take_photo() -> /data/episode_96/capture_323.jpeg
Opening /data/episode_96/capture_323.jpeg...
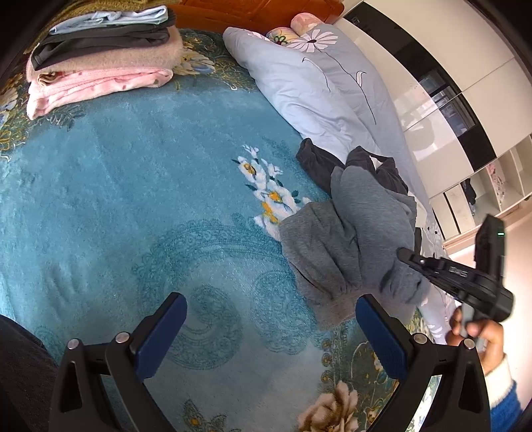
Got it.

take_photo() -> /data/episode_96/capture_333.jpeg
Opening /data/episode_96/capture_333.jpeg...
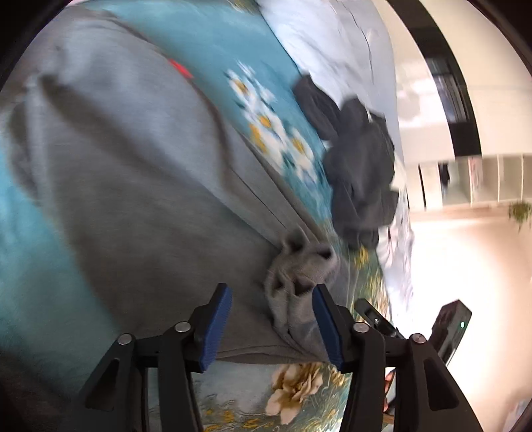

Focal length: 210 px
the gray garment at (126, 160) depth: 4.8 in
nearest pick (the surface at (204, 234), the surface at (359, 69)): the surface at (204, 234)
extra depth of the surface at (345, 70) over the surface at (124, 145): 10.2 in
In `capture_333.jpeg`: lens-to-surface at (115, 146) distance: 4.5 in
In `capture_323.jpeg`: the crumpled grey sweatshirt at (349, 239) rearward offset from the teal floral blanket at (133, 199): 3.9 in
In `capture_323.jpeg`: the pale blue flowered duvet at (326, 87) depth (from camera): 17.3 in
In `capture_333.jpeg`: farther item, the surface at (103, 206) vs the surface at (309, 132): the surface at (309, 132)
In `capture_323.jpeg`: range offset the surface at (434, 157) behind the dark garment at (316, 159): 25.1 in
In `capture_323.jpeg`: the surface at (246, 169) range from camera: 12.8 in
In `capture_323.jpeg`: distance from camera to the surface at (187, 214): 9.4 in
